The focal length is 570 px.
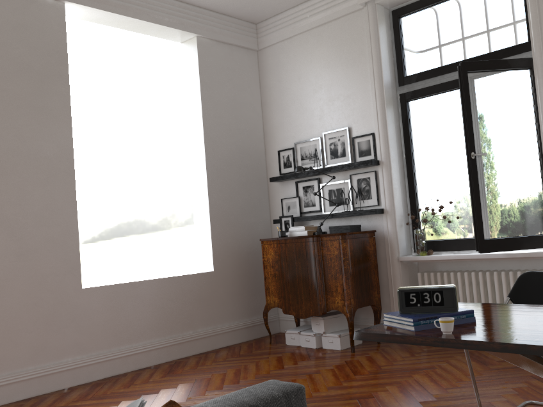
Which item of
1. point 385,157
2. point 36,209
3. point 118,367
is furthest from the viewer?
point 385,157

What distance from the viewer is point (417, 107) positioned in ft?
20.2

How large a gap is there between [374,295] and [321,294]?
58cm

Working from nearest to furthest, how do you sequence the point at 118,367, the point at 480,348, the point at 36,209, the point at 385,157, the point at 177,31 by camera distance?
the point at 480,348, the point at 36,209, the point at 118,367, the point at 385,157, the point at 177,31

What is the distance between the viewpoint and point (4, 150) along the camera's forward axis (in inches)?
195

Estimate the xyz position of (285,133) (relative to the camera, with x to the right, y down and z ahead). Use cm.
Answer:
(18, -88, 710)

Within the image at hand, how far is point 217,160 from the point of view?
6747 millimetres

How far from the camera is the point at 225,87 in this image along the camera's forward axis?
6.96 m

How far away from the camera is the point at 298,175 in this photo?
6746 millimetres

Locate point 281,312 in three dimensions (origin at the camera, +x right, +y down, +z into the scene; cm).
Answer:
(13, 138, 720)

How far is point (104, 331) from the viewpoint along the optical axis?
5.49 meters

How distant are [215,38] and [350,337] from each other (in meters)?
3.83

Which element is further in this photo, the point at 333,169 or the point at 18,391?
the point at 333,169

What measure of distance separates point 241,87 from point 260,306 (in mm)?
2752

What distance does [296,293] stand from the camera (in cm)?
609

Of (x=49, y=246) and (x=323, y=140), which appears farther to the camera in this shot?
(x=323, y=140)

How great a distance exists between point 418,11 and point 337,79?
112 centimetres

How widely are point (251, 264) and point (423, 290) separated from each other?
4.41 m

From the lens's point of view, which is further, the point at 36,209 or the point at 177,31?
the point at 177,31

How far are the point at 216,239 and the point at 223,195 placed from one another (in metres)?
0.53

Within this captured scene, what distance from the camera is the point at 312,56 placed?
6786mm

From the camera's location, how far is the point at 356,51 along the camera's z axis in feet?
20.8

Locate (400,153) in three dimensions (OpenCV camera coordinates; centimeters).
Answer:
(142, -55, 625)
